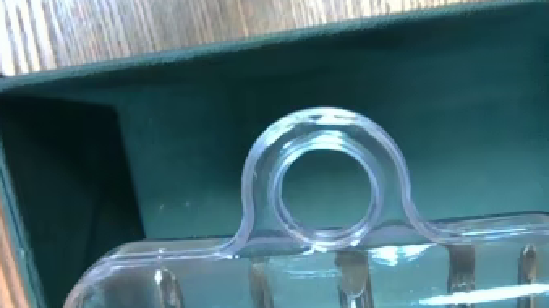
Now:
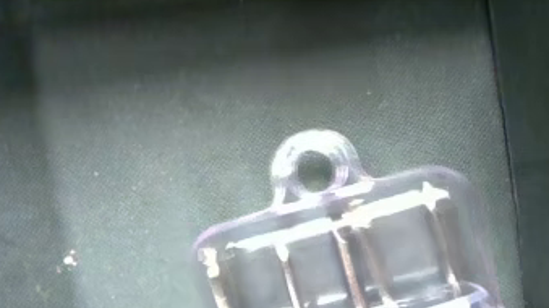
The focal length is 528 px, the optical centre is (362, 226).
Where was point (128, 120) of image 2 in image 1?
[324, 204]
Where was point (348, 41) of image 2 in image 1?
[471, 149]
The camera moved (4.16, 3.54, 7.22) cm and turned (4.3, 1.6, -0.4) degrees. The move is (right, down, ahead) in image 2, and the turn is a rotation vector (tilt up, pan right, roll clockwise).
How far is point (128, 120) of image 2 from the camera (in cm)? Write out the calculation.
Same point in image 1: (324, 204)
Lens distortion: small
Corrected for the turn = (324, 204) rotated by (-4.3, -1.6, 0.4) degrees = (309, 243)
Parallax in x = 309 - 128 = 181 px
Pixels from centre = 309 - 362 = -53 px
Depth = (focal length · move right - pixels from centre · move ahead) / parallax = (528 · 4.16 - (-53) · 7.22) / 181 = (2196.48 - (-382.66)) / 181 = 2579.14 / 181 = 14.2 cm
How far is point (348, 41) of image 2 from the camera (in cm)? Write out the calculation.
Same point in image 1: (471, 149)
Lens distortion: small
Corrected for the turn = (471, 149) rotated by (-4.3, -1.6, 0.4) degrees = (455, 190)
Parallax in y = 190 - 41 = 149 px
Pixels from centre = 190 - 226 = -36 px
Depth = (focal length · move down - pixels from centre · move ahead) / parallax = (528 · 3.54 - (-36) · 7.22) / 149 = (1869.12 - (-259.92)) / 149 = 2129.04 / 149 = 14.3 cm
